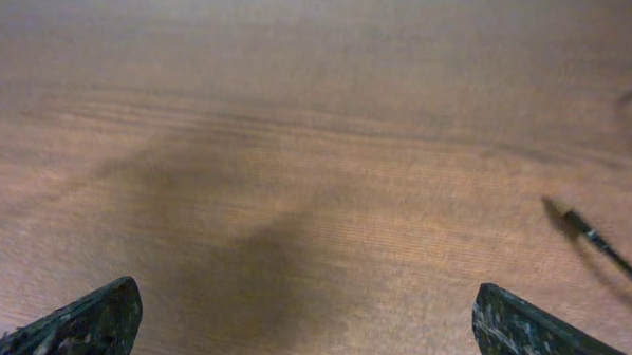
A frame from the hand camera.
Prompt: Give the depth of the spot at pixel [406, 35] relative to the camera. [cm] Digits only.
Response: 36.5

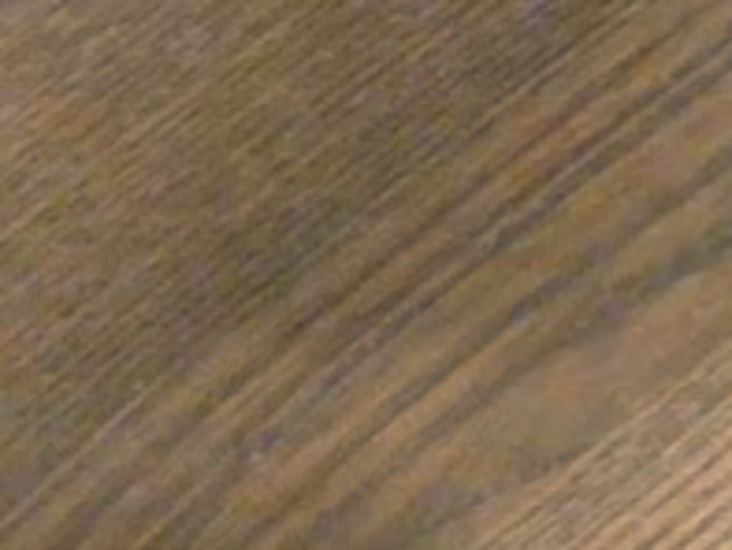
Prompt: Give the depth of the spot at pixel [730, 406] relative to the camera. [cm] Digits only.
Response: 15.8

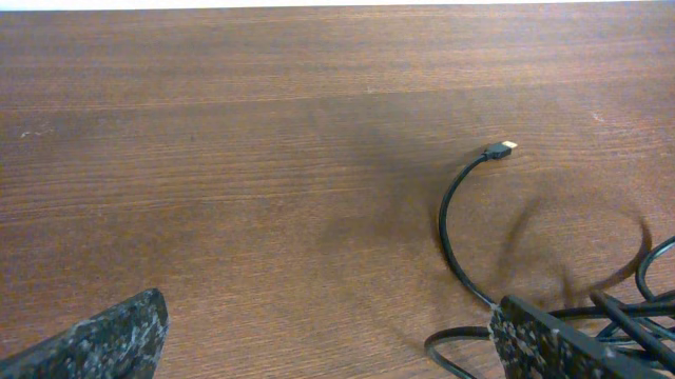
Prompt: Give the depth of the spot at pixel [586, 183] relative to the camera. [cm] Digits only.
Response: 31.0

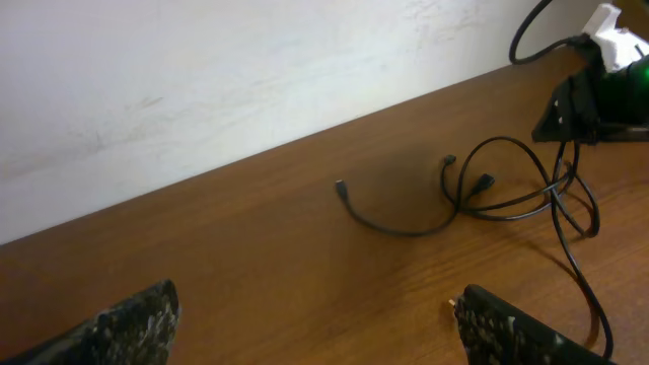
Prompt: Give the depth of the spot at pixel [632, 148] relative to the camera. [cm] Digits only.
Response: 55.2

